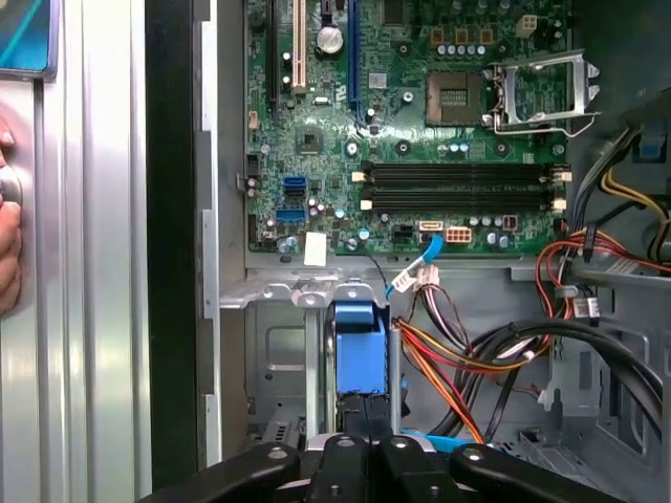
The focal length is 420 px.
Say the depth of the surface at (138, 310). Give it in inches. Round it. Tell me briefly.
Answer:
Seen from the camera, the surface at (138, 310) lies at a depth of 14 in.
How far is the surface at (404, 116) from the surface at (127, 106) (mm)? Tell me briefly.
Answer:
Between the surface at (404, 116) and the surface at (127, 106), the distance is 227 mm.
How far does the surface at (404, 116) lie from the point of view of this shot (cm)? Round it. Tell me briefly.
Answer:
In camera coordinates, the surface at (404, 116) has a depth of 32 cm.
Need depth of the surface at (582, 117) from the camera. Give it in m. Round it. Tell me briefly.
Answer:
Looking through the camera, the surface at (582, 117) is about 0.30 m away.
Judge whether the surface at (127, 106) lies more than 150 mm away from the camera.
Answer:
Yes.
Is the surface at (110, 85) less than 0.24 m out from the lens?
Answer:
No.
